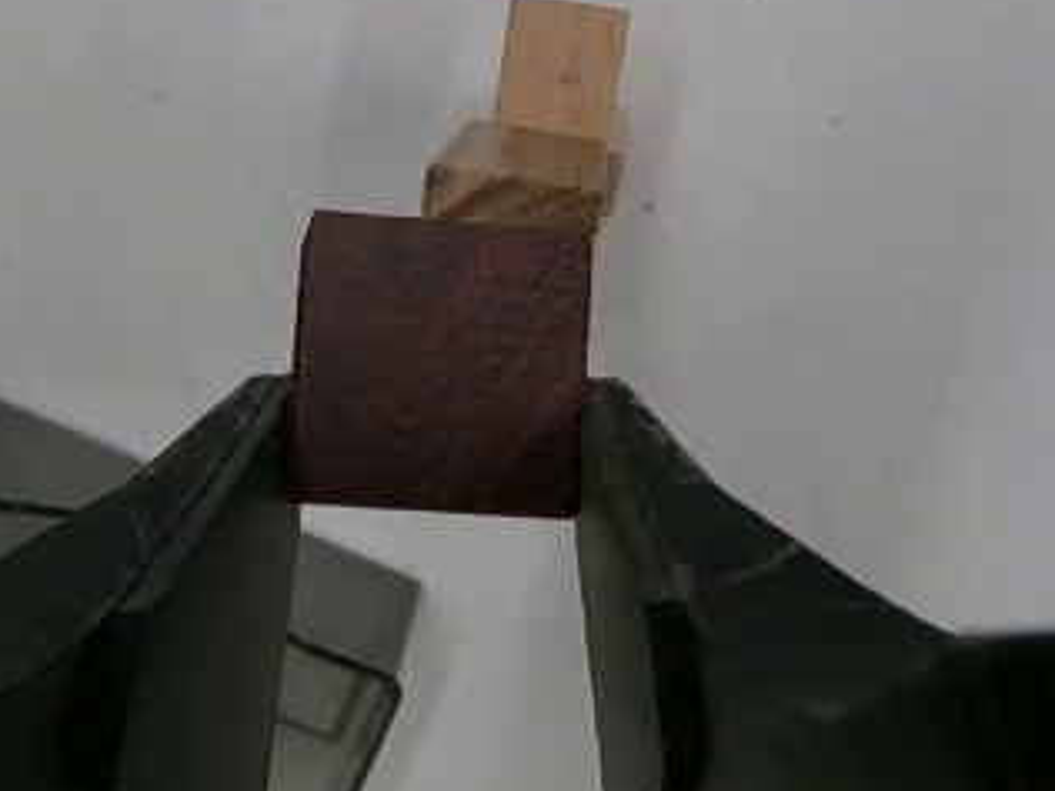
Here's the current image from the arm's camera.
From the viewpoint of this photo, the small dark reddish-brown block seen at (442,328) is 130 millimeters away.
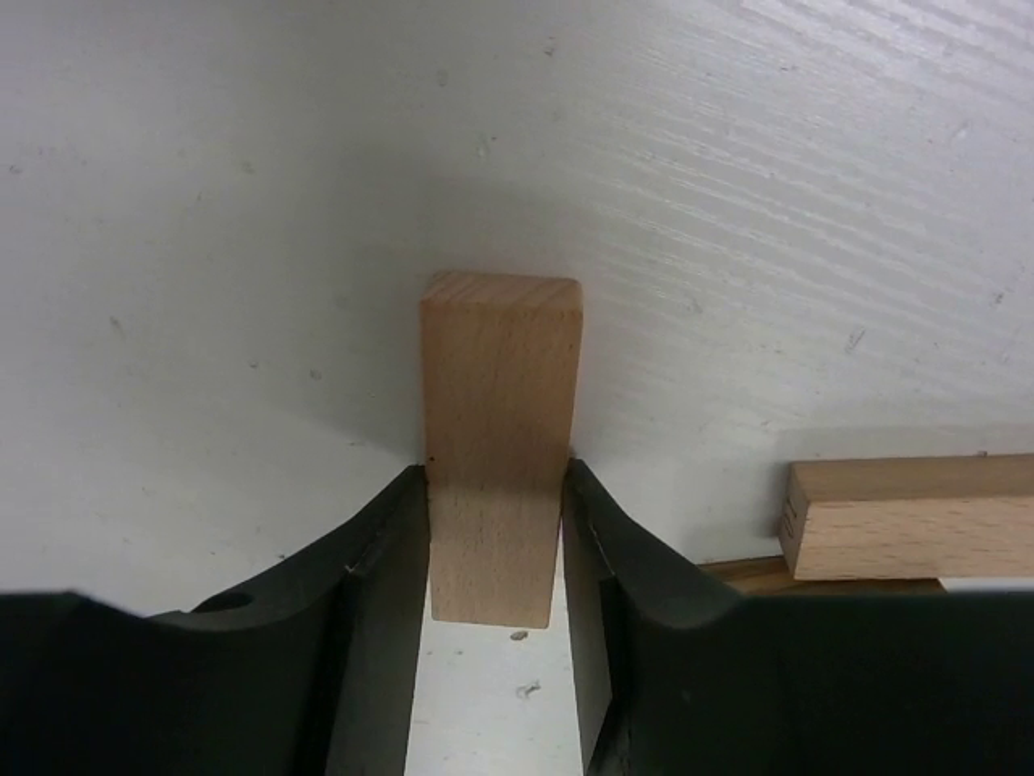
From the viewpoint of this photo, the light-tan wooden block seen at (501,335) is 120 millimeters away.
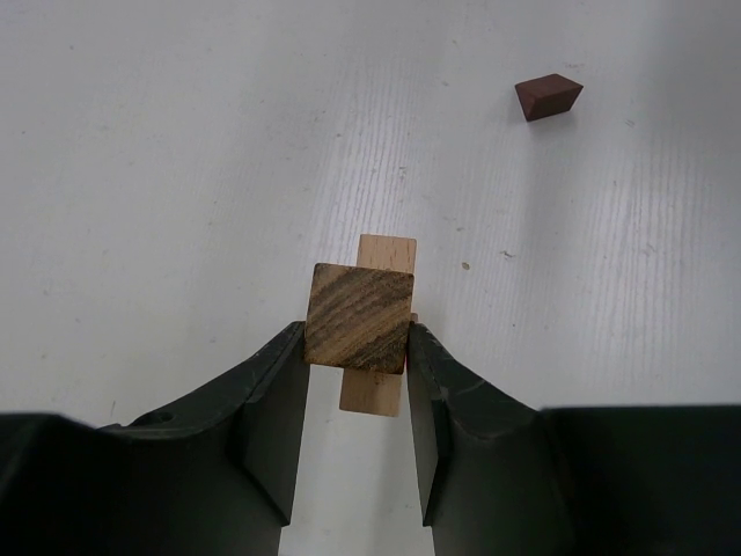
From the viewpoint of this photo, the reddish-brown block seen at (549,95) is 278 millimeters away.
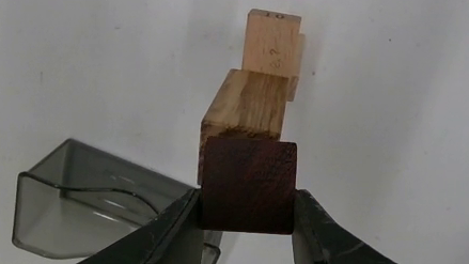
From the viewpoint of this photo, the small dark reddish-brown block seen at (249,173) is 129 millimeters away.
